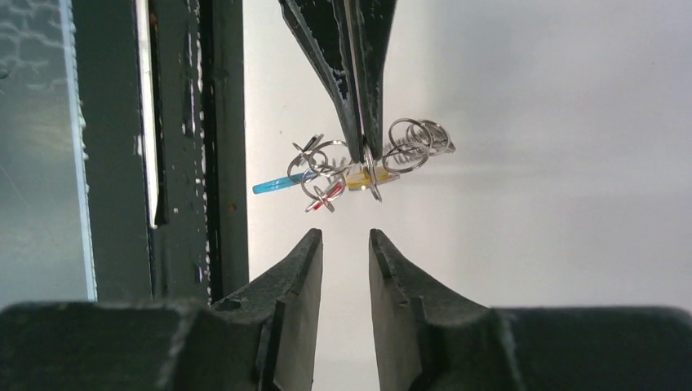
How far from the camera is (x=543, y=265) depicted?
37.7cm

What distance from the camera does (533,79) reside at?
34.9cm

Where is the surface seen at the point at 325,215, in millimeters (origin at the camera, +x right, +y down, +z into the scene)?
(-25, 20, 364)

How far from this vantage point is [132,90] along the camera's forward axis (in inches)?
13.24

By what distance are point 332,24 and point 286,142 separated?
0.24m

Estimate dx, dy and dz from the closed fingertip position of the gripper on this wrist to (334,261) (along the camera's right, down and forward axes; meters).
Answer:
(-0.013, 0.052, 0.221)

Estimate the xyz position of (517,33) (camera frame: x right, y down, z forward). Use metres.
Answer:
(0.166, -0.160, 0.342)

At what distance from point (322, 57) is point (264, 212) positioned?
0.26 metres

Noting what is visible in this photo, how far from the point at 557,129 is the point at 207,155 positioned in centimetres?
35.8

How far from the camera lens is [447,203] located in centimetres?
36.5

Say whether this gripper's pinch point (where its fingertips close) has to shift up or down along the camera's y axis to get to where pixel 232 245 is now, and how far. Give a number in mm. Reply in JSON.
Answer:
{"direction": "down", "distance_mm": 36}

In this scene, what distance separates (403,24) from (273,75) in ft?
0.45

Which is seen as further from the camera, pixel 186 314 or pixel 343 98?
pixel 343 98

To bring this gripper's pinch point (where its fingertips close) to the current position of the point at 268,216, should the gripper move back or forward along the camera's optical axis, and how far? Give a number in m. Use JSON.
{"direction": "forward", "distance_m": 0.213}

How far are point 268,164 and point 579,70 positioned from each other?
0.33m

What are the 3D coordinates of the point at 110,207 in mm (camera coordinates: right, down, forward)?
(-241, 12, 351)

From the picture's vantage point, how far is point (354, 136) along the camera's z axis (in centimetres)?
14.1

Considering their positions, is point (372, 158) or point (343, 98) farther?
point (372, 158)

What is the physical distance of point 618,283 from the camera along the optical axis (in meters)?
0.38

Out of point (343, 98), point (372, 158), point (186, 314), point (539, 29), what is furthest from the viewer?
point (539, 29)

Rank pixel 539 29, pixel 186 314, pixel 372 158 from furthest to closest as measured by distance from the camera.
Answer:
pixel 539 29 → pixel 372 158 → pixel 186 314

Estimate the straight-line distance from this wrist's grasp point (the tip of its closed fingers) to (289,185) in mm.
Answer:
217

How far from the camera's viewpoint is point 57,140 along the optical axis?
13.43 inches

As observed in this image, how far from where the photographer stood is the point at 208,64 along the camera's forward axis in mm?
345

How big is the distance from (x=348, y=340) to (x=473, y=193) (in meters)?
0.21

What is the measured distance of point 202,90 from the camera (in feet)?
1.12

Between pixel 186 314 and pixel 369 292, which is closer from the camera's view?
pixel 186 314
